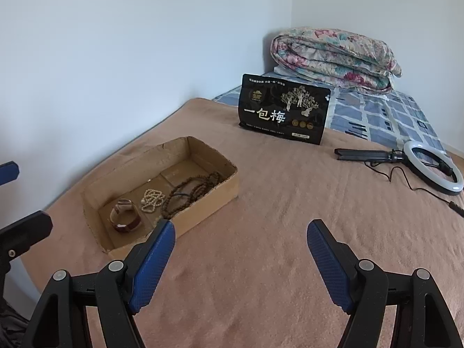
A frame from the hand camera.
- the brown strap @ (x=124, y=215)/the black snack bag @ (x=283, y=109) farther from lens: black snack bag
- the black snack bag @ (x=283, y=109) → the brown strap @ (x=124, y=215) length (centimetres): 44
